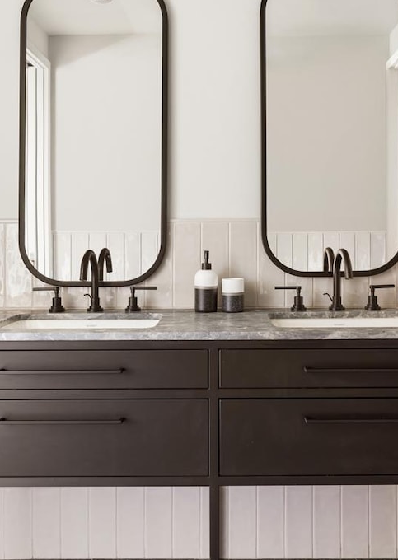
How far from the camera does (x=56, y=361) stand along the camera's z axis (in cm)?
156

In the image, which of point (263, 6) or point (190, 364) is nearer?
point (190, 364)

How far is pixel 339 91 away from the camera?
1978mm

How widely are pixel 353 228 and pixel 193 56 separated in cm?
89

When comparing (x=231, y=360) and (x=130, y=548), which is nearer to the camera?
(x=231, y=360)

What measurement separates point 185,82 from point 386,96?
29.7 inches

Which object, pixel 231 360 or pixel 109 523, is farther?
pixel 109 523

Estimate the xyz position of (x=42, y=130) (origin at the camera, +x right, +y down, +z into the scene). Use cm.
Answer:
(-59, -56, 201)

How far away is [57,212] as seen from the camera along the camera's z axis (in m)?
2.04

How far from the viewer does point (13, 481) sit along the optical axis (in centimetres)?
158

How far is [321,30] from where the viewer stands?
1.97 m

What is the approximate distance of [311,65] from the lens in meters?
1.98

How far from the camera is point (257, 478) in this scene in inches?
61.8

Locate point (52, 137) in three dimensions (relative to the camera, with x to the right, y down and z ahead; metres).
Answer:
(-0.55, -0.53, 2.02)

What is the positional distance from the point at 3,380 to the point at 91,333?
11.0 inches

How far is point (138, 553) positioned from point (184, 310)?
92 cm

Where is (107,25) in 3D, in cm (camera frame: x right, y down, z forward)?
(-34, -95, 198)

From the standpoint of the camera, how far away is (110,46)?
198 centimetres

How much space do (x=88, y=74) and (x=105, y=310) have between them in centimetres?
88

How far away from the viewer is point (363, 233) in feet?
6.64

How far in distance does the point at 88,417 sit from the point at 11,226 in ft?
2.84
